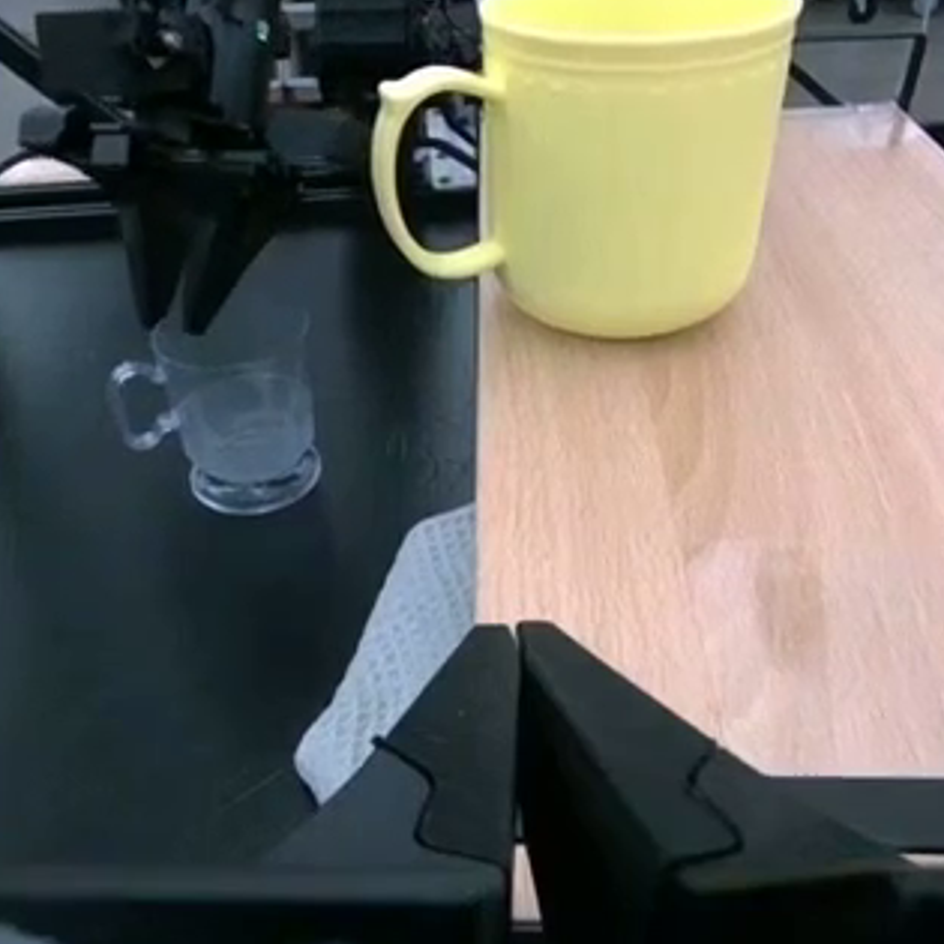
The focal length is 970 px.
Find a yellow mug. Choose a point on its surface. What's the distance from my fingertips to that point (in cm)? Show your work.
Where the fingertips would meet: pixel (512, 656), depth ~ 10.9 cm
Yellow mug: pixel (633, 76), depth ~ 23.8 cm
Ahead = object depth - fingertip depth = 23.8 - 10.9 = 12.9 cm
Right of the fingertips ~ 4.3 cm
Down from the fingertips ~ -12.1 cm
Distance = sqrt(ahead**2 + right**2 + down**2) = sqrt(12.9**2 + 4.3**2 + (-12.1)**2) = 18.2 cm
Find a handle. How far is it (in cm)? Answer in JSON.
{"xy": [406, 91], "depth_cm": 25.9}
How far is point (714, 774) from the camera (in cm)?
6.9
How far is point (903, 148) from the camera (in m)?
0.421
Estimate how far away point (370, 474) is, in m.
0.482
